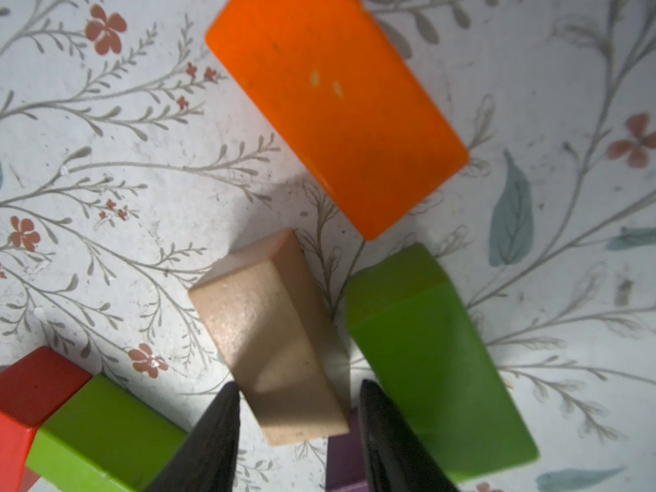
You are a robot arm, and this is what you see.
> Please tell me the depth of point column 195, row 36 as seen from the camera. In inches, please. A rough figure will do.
About 3 in
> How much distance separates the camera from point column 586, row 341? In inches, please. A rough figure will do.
About 4 in
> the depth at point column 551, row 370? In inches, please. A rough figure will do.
About 4 in
